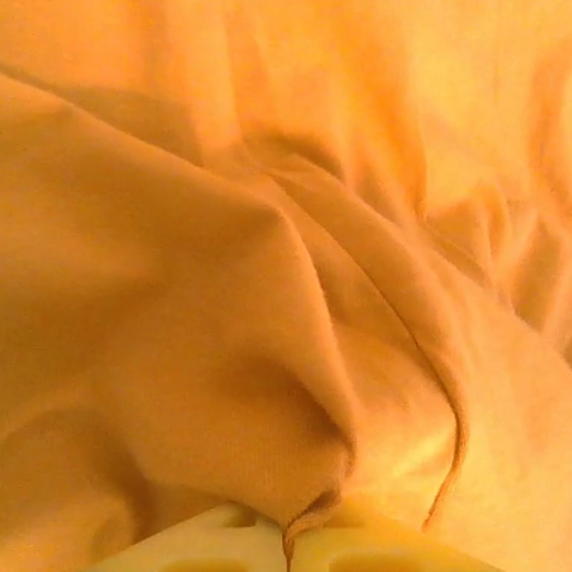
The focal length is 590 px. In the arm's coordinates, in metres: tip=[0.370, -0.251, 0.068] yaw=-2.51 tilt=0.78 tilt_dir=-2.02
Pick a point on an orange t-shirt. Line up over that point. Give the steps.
Orange t-shirt: pixel (170, 231)
Where the gripper would land: (215, 488)
Offset right in the picture ≈ 0.004 m
Offset up in the picture ≈ 0.046 m
Picture right, in the arm's axes = (cos(yaw), sin(yaw)) = (cos(-2.51), sin(-2.51)) = (-0.807, -0.590)
Picture up, in the arm's axes = (-sin(yaw), cos(yaw)) = (0.590, -0.807)
Move = offset right · picture right + offset up · picture up = 0.004 · (-0.807, -0.590) + 0.046 · (0.590, -0.807) = (0.024, -0.039) m
Target = tip + move = (0.370, -0.251) + (0.024, -0.039) = (0.394, -0.290) m
Length of the move = √(0.024² + (-0.039)²) = 0.046 m
Already lined up (within 0.02 m)? 0.046 ≥ 0.02, so no
